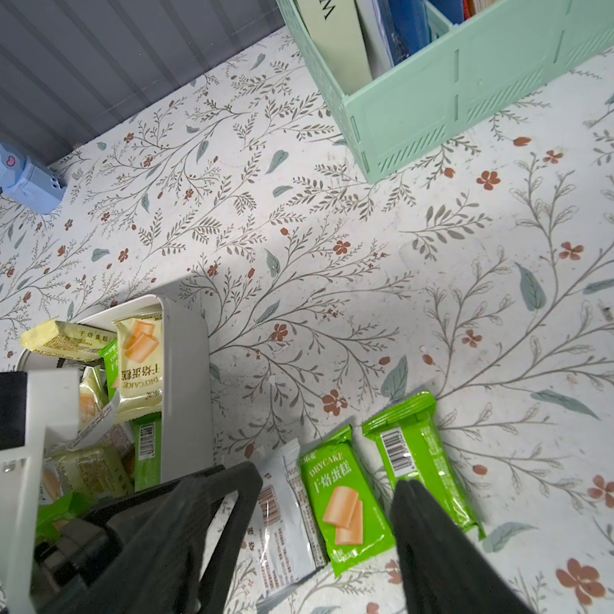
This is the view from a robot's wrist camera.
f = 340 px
Counting items across the picture from one side, which side, left or right, should you count from for the pale yellow packet at <139, 329> to be counted after the green packet at <354, 525>?
right
Scanning the photo bottom row first and moving up, which gets encountered later, the white packet at <282, 535> or the pale yellow packet at <139, 329>?
the pale yellow packet
If a crop box centered on the white packet at <282, 535> were slid until it was centered on the pale yellow packet at <139, 329>, would it slide right or left?
left
